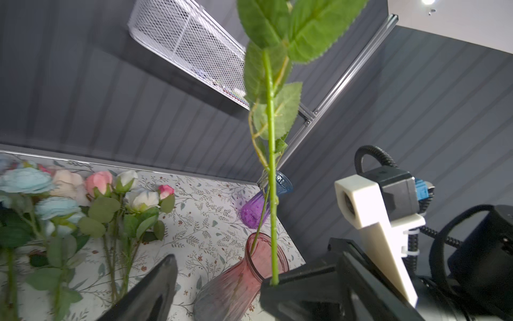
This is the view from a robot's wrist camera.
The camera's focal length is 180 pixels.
Input: After going 1 in forward, am I still short of the green stem at (269, 87)?
Output: Yes.
Input: After going 7 in forward, am I still short of the pink vase at (225, 298)?
Output: No.
Input: After going 7 in forward, am I still short of the white bloom at (141, 198)?
Output: Yes.
